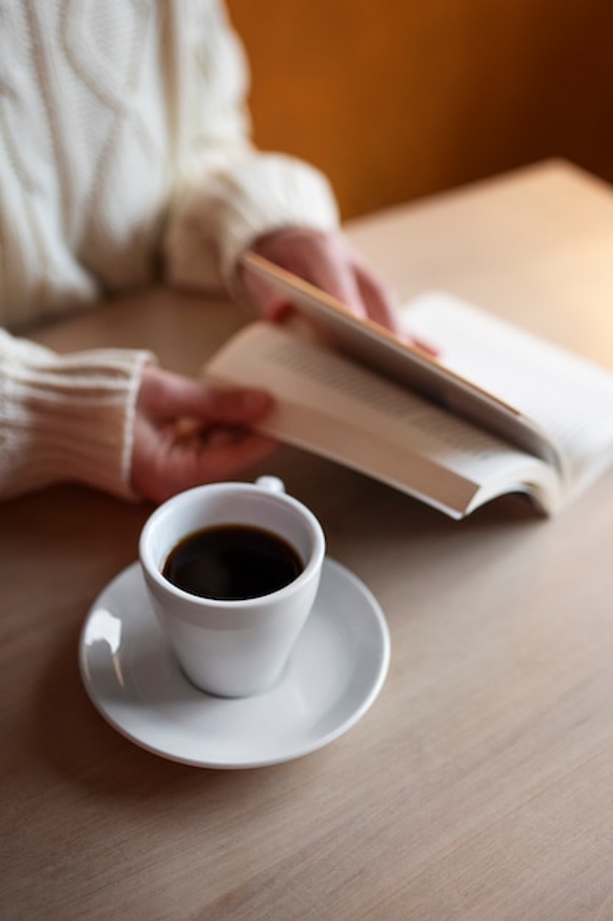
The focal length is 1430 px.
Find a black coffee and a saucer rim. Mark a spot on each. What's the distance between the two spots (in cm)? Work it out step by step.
Black coffee: at (232, 562), depth ≈ 63.4 cm
Saucer rim: at (246, 762), depth ≈ 59.3 cm
Difference across the image ≈ 8.1 cm
Depth difference = 63.4 - 59.3 = 4.1 cm
Total distance = √(difference across the image² + depth difference²) = √(8.1² + 4.1²) = 9.1 cm
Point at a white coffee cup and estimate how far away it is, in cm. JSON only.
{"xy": [234, 624], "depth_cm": 58.6}
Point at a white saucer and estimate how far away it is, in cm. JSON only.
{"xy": [244, 721], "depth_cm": 61.7}
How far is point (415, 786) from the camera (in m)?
0.61
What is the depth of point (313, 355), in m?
0.79
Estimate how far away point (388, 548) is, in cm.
71.9
